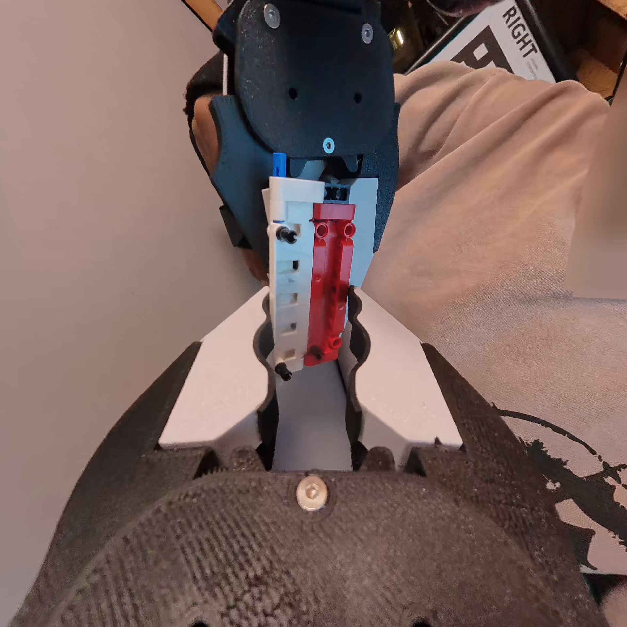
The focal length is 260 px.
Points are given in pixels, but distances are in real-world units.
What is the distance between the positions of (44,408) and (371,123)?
7.01 inches

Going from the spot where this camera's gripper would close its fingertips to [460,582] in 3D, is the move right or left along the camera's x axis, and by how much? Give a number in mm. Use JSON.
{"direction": "right", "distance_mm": 23}

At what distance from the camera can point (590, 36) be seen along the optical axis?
3.211m

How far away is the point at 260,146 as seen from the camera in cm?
10.5

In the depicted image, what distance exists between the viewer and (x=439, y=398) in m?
0.074

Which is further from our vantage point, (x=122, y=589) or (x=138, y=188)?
(x=138, y=188)

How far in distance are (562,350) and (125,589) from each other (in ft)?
0.831

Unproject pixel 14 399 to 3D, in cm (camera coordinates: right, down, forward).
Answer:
(-10.8, 3.1, 9.5)

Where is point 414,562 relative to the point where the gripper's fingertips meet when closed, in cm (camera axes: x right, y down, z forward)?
(1.6, 5.4, -11.1)

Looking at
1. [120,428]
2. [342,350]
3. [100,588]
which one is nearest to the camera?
[100,588]

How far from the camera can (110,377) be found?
12.0 centimetres

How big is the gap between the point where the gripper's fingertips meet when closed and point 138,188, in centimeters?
14.0

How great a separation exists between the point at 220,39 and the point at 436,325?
0.739 ft

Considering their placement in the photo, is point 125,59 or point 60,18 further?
point 125,59

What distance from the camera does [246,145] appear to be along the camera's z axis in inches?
4.06

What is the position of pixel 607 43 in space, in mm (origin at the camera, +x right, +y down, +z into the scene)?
(3438, -3152, 3072)

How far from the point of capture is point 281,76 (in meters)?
0.096

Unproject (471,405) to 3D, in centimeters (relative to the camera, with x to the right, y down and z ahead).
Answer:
(4.3, 2.5, 7.2)

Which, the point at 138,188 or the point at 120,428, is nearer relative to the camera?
the point at 120,428

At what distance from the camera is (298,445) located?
0.602 ft

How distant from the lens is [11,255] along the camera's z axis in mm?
113

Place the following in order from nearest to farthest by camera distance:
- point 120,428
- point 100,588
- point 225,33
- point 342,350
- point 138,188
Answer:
1. point 100,588
2. point 120,428
3. point 225,33
4. point 138,188
5. point 342,350

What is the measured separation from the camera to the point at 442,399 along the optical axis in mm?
73

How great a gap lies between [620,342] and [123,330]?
11.92 inches

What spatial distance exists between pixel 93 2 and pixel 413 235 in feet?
1.162

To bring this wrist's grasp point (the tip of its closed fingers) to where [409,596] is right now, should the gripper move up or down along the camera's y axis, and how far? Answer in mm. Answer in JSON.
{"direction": "down", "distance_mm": 56}

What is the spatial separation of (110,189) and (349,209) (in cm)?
15.0
